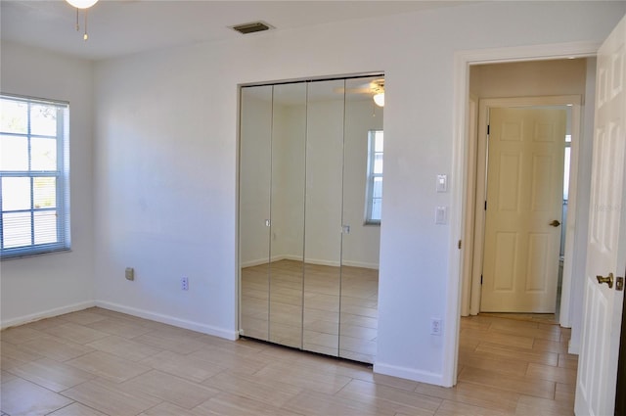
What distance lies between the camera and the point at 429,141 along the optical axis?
9.84 feet

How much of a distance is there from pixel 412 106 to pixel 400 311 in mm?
1381

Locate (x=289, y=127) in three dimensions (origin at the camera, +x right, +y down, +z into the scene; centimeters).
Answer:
(-19, -62, 359)

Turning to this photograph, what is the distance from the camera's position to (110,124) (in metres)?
4.52

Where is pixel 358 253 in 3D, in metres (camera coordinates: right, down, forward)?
(0.33, 0.33, 3.35)

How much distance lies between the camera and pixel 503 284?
4.69m

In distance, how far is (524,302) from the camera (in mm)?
4688

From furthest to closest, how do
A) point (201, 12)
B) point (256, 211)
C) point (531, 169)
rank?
point (531, 169) > point (256, 211) > point (201, 12)

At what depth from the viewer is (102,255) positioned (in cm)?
470

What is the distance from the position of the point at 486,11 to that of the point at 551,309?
10.5 feet

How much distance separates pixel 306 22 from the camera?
10.7 ft

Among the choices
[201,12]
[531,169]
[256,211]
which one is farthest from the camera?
[531,169]

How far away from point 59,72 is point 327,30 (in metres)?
2.69

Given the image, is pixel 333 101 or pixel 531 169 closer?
pixel 333 101

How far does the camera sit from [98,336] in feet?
12.7

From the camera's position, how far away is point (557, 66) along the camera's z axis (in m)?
4.17

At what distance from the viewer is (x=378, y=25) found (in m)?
3.12

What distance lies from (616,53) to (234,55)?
262 centimetres

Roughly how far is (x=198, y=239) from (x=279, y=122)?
4.12ft

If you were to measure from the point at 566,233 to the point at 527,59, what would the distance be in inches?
80.4

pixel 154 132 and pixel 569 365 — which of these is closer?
pixel 569 365

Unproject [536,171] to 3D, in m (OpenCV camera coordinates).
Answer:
(2.22, -0.36, 4.60)
